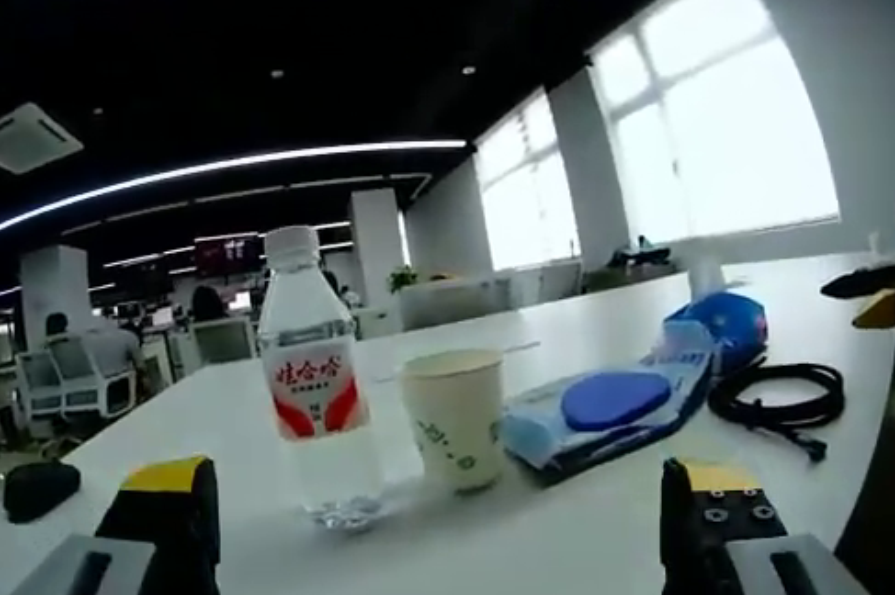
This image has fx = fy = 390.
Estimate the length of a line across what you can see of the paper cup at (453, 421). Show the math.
Real size ≈ 5.4 cm
Edge pixels: (412, 424), (500, 419)
Size in the image = √((500 − 412)² + (424 − 419)²) = 88 px
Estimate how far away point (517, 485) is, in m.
0.226
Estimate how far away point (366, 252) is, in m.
5.245
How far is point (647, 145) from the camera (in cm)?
259.8
